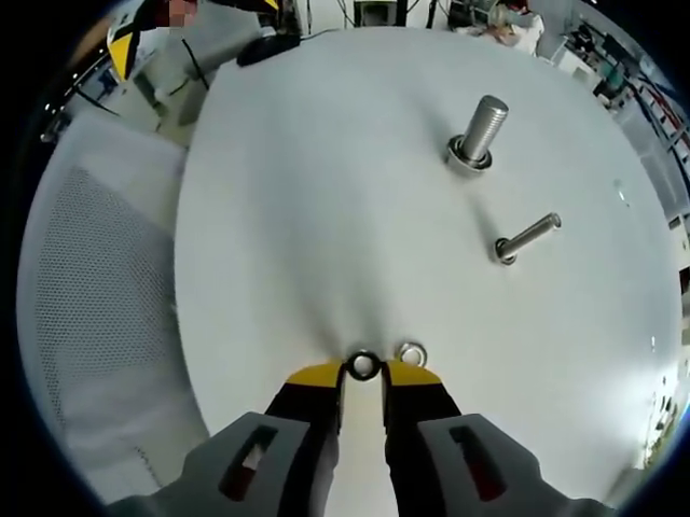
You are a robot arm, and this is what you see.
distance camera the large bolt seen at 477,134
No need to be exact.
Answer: Approximately 12 cm
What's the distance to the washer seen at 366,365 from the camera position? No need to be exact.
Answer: Approximately 12 cm
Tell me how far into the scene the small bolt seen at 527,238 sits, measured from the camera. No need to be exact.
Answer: Approximately 10 cm
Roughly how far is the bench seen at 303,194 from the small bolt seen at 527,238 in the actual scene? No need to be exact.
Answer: Approximately 15 cm
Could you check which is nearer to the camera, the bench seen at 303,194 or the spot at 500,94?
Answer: The bench seen at 303,194
